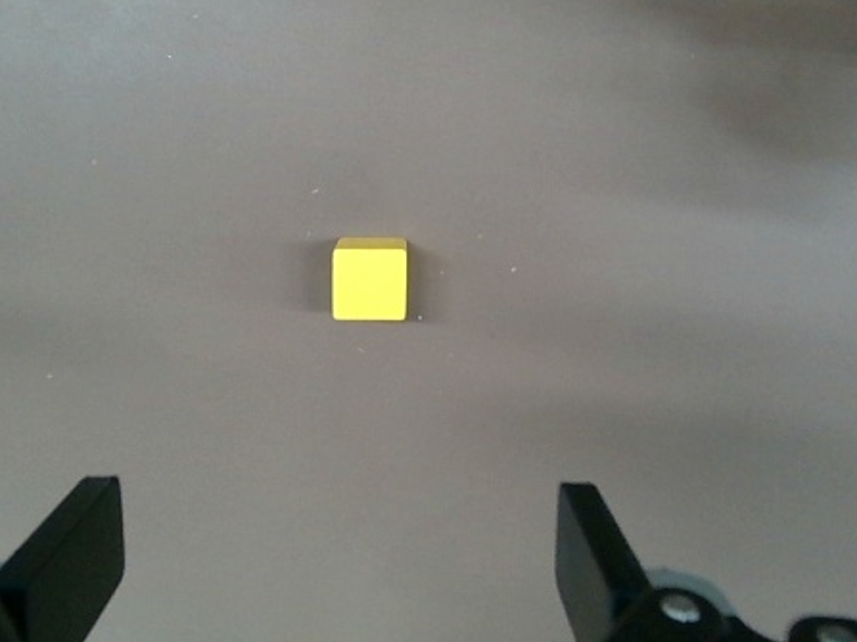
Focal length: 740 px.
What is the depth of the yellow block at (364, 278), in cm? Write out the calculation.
Real size ≈ 5.1 cm
Edges: (332, 278), (407, 278)
Size in pixels = 407 - 332 = 75 px
Distance = focal length × real size / size in pixels = 740 × 5.1 / 75 = 50.3 cm
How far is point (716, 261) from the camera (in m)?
0.544
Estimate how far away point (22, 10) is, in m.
0.531
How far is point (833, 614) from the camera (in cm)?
58.3
